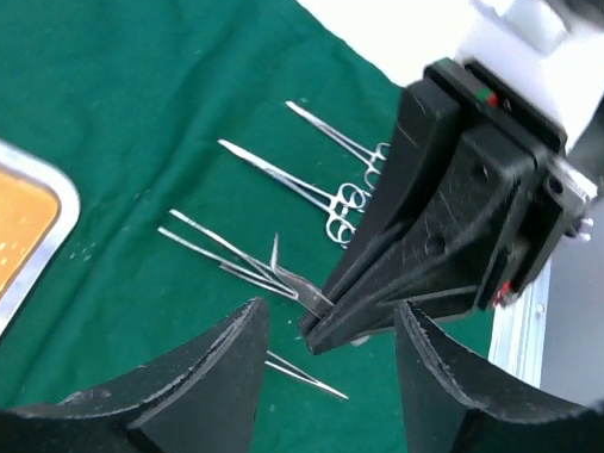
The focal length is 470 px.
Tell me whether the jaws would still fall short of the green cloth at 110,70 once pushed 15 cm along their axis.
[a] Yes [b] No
[a] Yes
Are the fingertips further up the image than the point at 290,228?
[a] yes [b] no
[b] no
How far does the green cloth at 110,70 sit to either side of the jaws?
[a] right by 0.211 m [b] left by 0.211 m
[b] left by 0.211 m
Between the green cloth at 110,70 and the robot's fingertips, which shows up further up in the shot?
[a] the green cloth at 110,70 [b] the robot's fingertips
[a] the green cloth at 110,70
